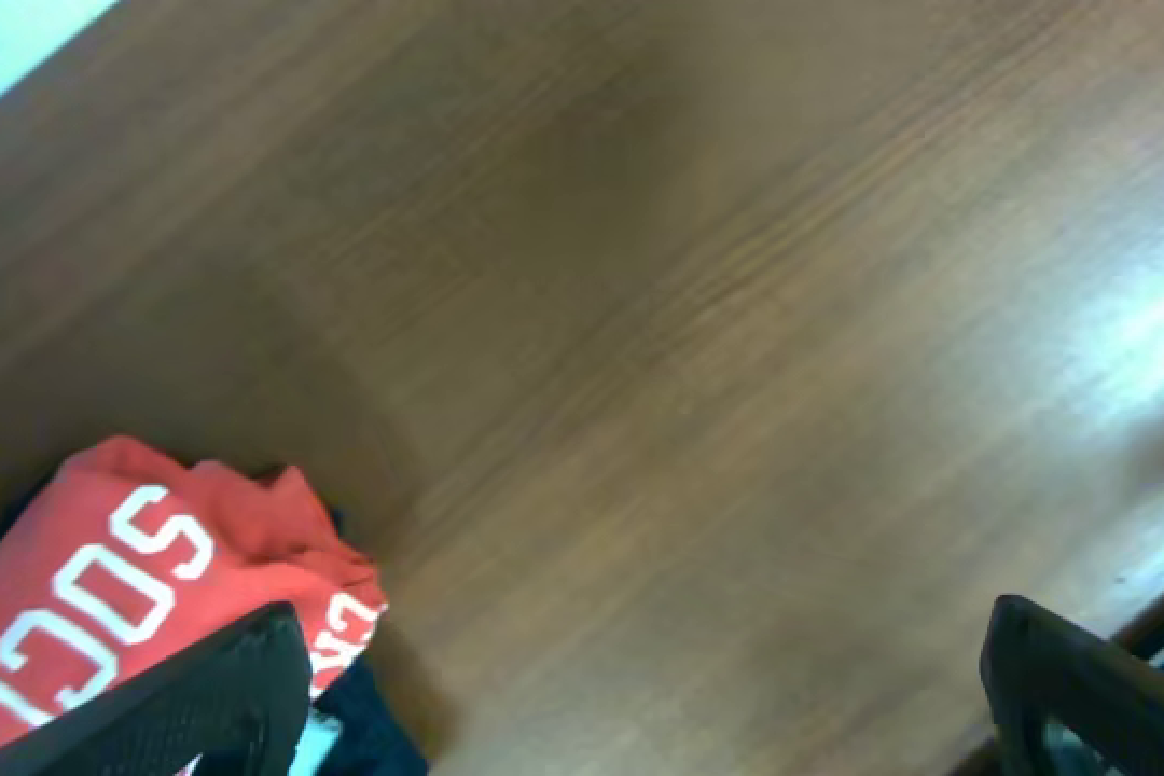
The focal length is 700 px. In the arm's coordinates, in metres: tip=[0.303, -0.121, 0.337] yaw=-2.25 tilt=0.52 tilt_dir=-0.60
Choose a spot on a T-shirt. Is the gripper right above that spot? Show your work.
T-shirt: pixel (154, 548)
Spot straight below the gripper: (674, 478)
Gap right in the image ~ -0.253 m
Gap up in the image ~ -0.029 m
Image right, in the arm's axes = (cos(yaw), sin(yaw)) = (cos(-2.25), sin(-2.25)) = (-0.628, -0.778)
Image up, in the arm's axes = (-sin(yaw), cos(yaw)) = (0.778, -0.628)
Move = gap right * image right + gap up * image up = -0.253 * (-0.628, -0.778) + (-0.029) * (0.778, -0.628) = (0.136, 0.215) m
Target = tip + move = (0.303, -0.121) + (0.136, 0.215) = (0.439, 0.094) m
Distance to move = sqrt(0.136**2 + 0.215**2) = 0.254 m
Lined up (within 0.02 m)? 0.254 >= 0.02, so no
